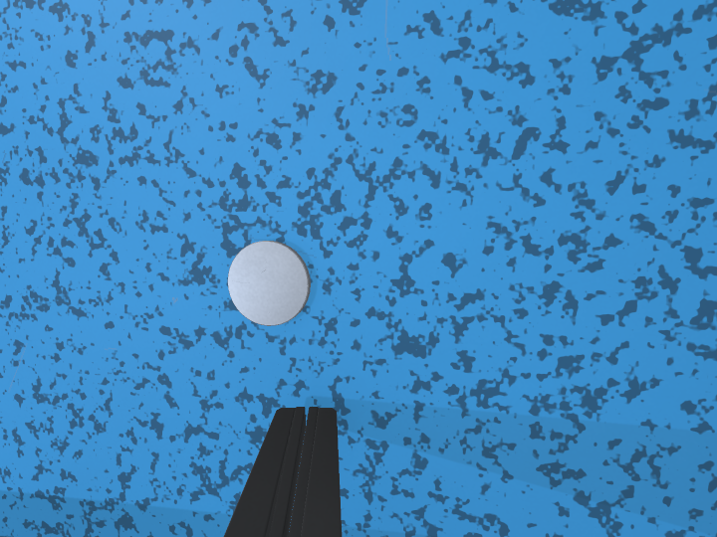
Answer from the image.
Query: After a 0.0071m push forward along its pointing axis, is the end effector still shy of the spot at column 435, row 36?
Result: Yes.
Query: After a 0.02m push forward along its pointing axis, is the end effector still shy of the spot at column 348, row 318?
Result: No.
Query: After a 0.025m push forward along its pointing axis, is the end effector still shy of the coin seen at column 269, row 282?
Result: No.
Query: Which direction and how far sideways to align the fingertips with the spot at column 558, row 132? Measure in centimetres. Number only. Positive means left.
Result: -5.4
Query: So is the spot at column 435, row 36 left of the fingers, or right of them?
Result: right
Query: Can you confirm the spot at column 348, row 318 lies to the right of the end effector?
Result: Yes.
